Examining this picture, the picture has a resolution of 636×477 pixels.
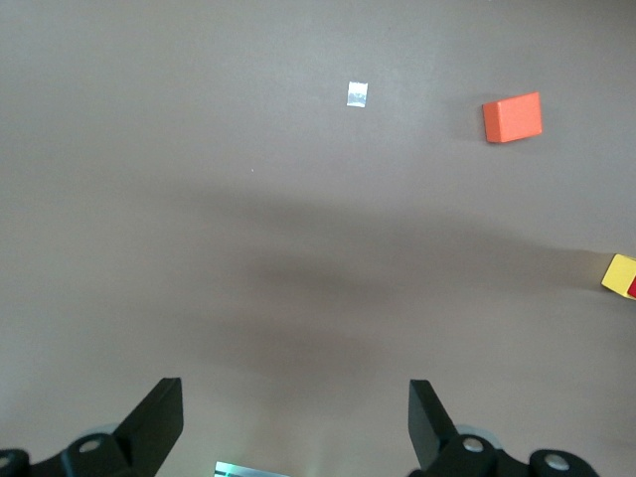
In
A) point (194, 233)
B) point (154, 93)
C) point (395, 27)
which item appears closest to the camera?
point (395, 27)

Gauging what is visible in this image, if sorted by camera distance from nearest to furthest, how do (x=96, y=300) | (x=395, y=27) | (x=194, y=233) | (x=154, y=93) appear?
(x=395, y=27), (x=154, y=93), (x=194, y=233), (x=96, y=300)

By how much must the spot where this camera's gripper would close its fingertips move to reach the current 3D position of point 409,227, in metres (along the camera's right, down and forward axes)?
(0.137, -0.085, 0.386)

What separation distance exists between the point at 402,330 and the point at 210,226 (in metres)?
0.331

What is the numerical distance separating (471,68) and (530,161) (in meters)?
0.148

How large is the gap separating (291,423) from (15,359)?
0.473 meters

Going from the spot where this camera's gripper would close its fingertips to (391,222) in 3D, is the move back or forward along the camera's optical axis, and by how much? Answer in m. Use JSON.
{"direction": "forward", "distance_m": 0.385}

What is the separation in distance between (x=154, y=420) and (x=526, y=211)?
546 mm

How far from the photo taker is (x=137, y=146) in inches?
20.94

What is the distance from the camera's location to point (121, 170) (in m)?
0.541

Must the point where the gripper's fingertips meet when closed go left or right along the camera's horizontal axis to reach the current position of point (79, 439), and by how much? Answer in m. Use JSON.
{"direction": "left", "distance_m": 0.056}

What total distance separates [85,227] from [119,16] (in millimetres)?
292

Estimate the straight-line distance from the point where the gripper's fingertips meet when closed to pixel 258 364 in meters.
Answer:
0.485

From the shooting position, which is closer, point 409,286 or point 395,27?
point 395,27

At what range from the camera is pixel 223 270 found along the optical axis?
0.579 m

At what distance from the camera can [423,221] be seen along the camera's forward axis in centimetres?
54.7

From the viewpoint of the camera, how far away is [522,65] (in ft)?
1.593

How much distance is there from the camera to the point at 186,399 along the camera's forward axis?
64.6 centimetres

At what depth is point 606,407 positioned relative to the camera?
0.621 metres

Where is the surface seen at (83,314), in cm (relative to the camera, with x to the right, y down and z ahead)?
(-37.7, 11.4, 60.8)

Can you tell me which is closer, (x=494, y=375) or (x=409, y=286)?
(x=409, y=286)

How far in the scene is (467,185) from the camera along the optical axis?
0.531 metres

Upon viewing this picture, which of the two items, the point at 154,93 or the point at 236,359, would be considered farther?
the point at 236,359

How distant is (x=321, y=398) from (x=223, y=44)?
54.8cm

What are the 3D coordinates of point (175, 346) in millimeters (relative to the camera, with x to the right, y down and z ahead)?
(-235, 167, 618)

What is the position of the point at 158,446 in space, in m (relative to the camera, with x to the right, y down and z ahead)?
(-0.055, 0.069, 0.128)

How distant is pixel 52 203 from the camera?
1.832 feet
